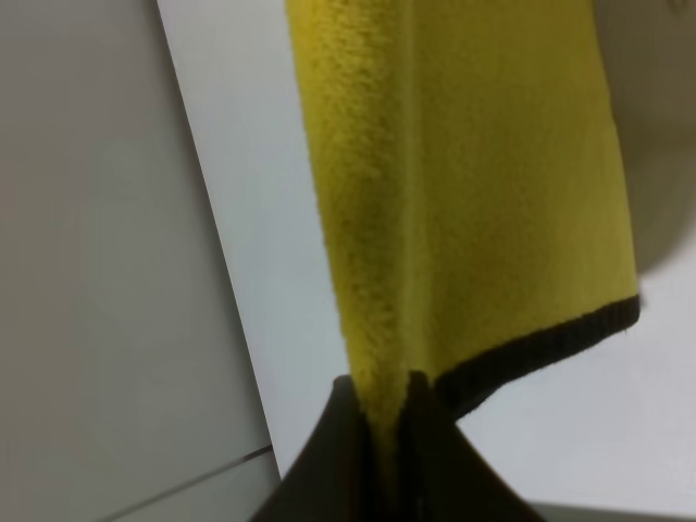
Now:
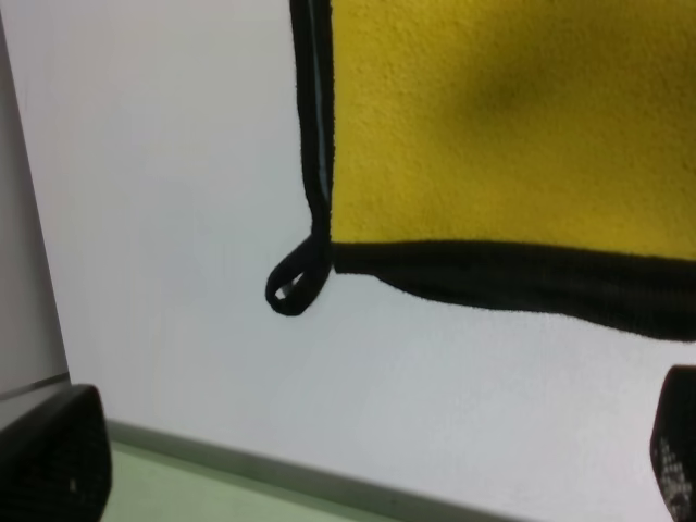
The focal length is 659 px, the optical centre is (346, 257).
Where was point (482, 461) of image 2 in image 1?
[578, 452]
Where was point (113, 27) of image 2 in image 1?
[283, 175]
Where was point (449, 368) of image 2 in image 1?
[543, 385]
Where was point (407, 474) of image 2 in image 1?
[527, 470]
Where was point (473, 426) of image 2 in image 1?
[567, 426]
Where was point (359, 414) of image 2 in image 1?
[486, 429]
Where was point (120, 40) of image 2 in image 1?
[289, 183]
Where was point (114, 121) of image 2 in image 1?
[289, 237]
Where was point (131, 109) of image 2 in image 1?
[300, 228]
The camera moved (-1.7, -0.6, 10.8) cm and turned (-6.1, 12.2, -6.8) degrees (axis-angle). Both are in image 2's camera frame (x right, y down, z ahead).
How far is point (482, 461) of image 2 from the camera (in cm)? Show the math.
Match in image 1: (578, 452)
Lens distortion: small
Without the rotation = (578, 452) rotated by (6.1, -12.2, 6.8) degrees = (407, 387)
Shift in x = 407 − 482 = -75 px
Pixels from centre = 407 − 346 = 61 px
Depth = (focal length × move right − pixels from centre × move ahead) / shift = (659 × (-1.7) − 61 × 10.8) / (-75) = (-1120.3 − 658.8) / (-75) = -1779.1 / (-75) = 23.7 cm
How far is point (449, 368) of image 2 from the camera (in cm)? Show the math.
Match in image 1: (543, 385)
Lens distortion: small
Without the rotation = (543, 385) rotated by (6.1, -12.2, 6.8) degrees = (384, 323)
Shift in x = 384 − 449 = -65 px
Pixels from centre = 384 − 346 = 38 px
Depth = (focal length × move right − pixels from centre × move ahead) / shift = (659 × (-1.7) − 38 × 10.8) / (-65) = (-1120.3 − 410.4) / (-65) = -1530.7 / (-65) = 23.5 cm
